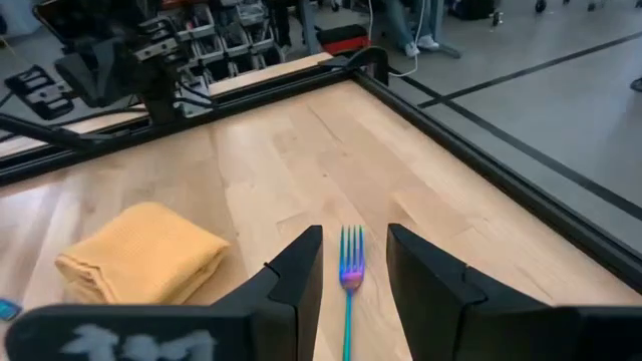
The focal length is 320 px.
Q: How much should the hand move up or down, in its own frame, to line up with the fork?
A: 133 millimeters down
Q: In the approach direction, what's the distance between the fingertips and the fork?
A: Approx. 172 millimeters
